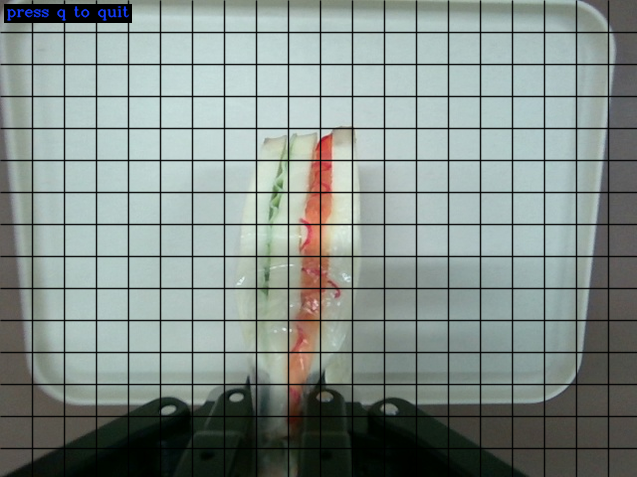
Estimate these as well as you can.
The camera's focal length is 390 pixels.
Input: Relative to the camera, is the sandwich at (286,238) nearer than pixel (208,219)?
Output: yes
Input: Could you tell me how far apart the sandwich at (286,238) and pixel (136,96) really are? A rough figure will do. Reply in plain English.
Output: The actual distance between the sandwich at (286,238) and pixel (136,96) is close to 0.18 meters.
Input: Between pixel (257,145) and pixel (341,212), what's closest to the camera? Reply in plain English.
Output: Out of pixel (257,145) and pixel (341,212), closest to the camera is pixel (341,212).
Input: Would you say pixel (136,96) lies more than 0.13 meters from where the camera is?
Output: yes
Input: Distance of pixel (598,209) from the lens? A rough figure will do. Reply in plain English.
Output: The distance between the camera and pixel (598,209) comes out to 0.26 meters.
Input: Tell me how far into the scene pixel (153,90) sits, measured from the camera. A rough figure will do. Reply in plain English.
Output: From where the picture was taken, pixel (153,90) is about 0.25 meters away.
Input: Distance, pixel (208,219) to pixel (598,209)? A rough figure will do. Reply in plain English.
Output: Straight-line distance, pixel (208,219) to pixel (598,209): 0.26 meters.
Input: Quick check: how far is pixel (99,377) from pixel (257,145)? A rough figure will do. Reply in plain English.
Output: A string stretched from pixel (99,377) to pixel (257,145) would measure 0.20 meters.
